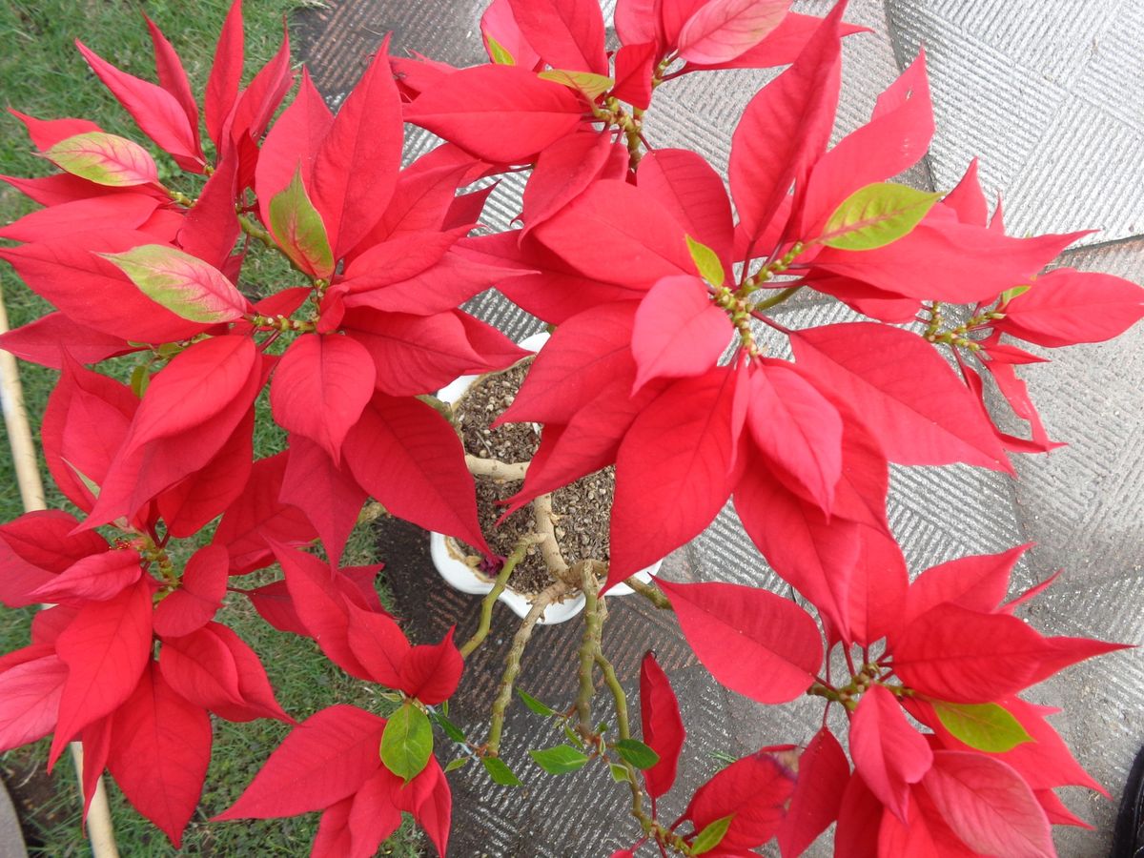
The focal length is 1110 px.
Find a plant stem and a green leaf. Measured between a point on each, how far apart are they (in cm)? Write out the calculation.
Plant stem: pixel (515, 662), depth ≈ 74.9 cm
Green leaf: pixel (181, 282), depth ≈ 50.0 cm
Offset in the image plane ≈ 26.2 cm
Depth offset = 74.9 - 50.0 = 24.9 cm
Straight-line distance = √(offset in the image plane² + depth offset²) = √(26.2² + 24.9²) = 36.1 cm
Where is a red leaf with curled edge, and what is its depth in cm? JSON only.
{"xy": [900, 393], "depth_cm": 51.0}
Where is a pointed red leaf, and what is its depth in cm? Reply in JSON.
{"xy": [314, 766], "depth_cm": 61.2}
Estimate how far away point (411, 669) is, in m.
0.620
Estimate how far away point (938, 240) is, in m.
0.502
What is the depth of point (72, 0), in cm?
112.1
